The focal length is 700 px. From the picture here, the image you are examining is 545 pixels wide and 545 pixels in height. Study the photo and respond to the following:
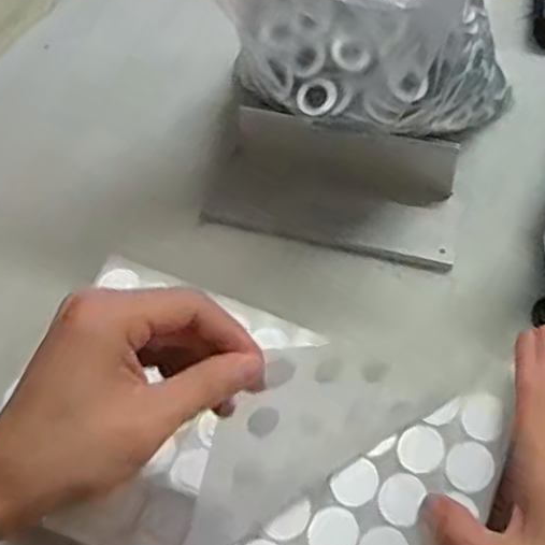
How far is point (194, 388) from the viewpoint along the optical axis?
0.331 m

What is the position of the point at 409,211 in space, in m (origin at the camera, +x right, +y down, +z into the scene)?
(0.106, -0.048, 0.537)

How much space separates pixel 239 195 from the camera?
22.35 inches

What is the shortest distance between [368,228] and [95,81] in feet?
0.987

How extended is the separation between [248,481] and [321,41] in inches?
10.85

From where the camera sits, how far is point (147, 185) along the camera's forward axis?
59.1 centimetres

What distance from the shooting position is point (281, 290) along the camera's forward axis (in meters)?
0.534

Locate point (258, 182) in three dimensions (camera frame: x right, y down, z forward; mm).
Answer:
(-10, -73, 567)

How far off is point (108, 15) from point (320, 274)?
1.284ft

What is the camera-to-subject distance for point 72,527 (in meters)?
0.404

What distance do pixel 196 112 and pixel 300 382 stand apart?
339 millimetres

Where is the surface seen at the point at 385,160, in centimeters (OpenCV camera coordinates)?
(8.8, -8.8, 53.9)

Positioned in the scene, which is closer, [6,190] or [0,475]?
[0,475]

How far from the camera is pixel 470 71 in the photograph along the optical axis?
47.2cm

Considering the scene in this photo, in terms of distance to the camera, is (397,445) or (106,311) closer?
(106,311)

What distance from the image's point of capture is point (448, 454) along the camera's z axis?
404mm

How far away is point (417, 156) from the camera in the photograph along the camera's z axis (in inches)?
20.86

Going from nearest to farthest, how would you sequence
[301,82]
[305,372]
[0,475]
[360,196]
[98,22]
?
1. [0,475]
2. [305,372]
3. [301,82]
4. [360,196]
5. [98,22]

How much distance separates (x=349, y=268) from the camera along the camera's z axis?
534 mm

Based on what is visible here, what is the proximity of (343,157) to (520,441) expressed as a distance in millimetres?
262

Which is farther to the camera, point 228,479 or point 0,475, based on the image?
point 228,479

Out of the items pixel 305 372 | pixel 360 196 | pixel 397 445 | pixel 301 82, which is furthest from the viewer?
pixel 360 196

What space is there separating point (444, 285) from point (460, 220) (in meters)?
0.056
